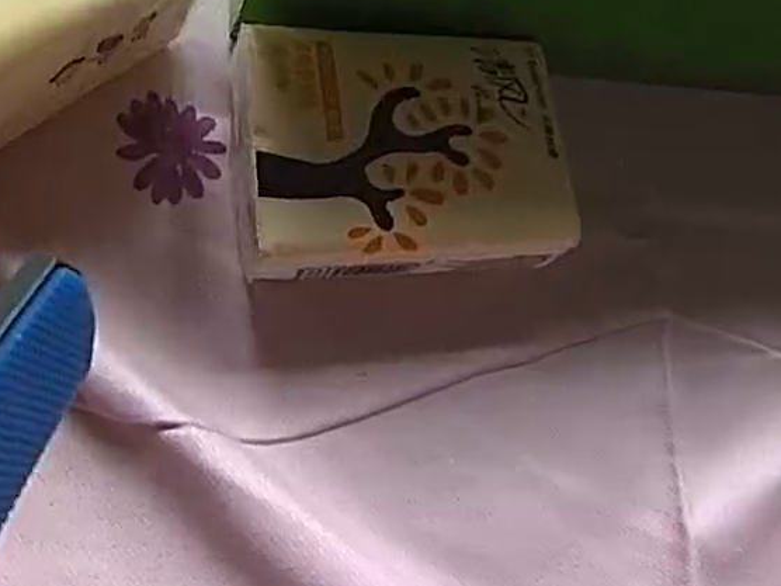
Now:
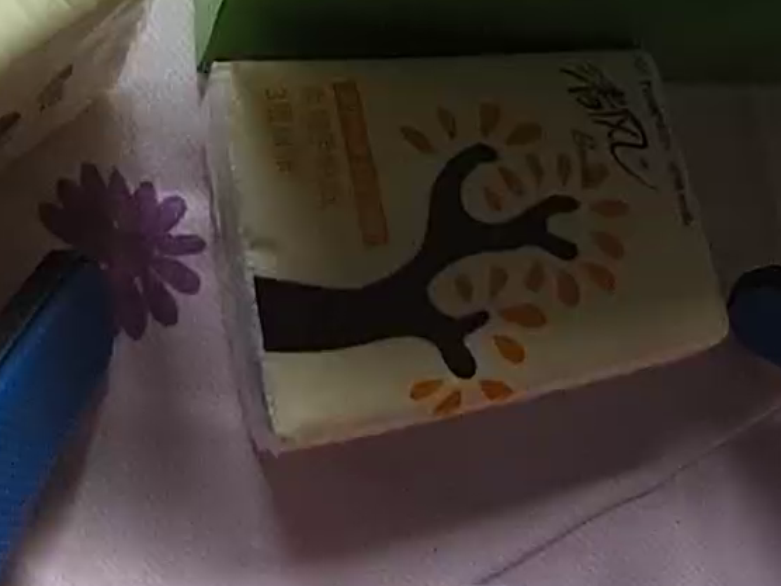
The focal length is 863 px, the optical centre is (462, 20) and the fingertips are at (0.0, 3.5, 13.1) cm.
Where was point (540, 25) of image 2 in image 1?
[458, 17]
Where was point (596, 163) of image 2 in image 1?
[487, 107]
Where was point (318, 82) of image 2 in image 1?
[306, 40]
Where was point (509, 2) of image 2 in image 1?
out of view
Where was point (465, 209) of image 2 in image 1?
[394, 124]
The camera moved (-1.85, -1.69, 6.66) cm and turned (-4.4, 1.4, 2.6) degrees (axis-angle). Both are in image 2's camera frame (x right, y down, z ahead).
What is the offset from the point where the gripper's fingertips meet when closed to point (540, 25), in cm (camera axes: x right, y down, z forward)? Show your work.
Same point in image 1: (458, 17)
Lens distortion: small
Corrected for the turn = (458, 17) rotated by (4.4, -1.4, -2.6) degrees = (435, -49)
Shift in x = 435 - 540 = -105 px
Pixels from centre = 435 - 462 = -27 px
Depth = (focal length × move right - pixels from centre × move ahead) / shift = (863 × (-1.85) - (-27) × 6.66) / (-105) = (-1596.55 - (-179.82)) / (-105) = -1416.73 / (-105) = 13.5 cm
Right of the camera = (x - centre x) × depth / focal length = (540 - 462) × 13.5 / 863 = 1.2 cm
Down from the camera = (y - centre y) × depth / focal length = (25 - 20) × 13.5 / 863 = 0.1 cm
From the fingertips = (right, down, depth) - fingertips = (1.2, 0.1, 13.5) - (0.0, 3.5, 13.1) = (1.2, -3.4, 0.4) cm
Between the fingers? no
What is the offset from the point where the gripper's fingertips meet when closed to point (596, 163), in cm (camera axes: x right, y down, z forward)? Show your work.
Same point in image 1: (487, 107)
Lens distortion: small
Corrected for the turn = (487, 107) rotated by (4.4, -1.4, -2.6) degrees = (468, 40)
Shift in x = 468 - 596 = -128 px
Pixels from centre = 468 - 462 = 6 px
Depth = (focal length × move right - pixels from centre × move ahead) / shift = (863 × (-1.85) - 6 × 6.66) / (-128) = (-1596.55 - 39.96) / (-128) = -1636.51 / (-128) = 12.8 cm
Right of the camera = (x - centre x) × depth / focal length = (596 - 462) × 12.8 / 863 = 2.0 cm
Down from the camera = (y - centre y) × depth / focal length = (163 - 20) × 12.8 / 863 = 2.1 cm
From the fingertips = (right, down, depth) - fingertips = (2.0, 2.1, 12.8) - (0.0, 3.5, 13.1) = (2.0, -1.4, -0.3) cm
Between the fingers? maybe
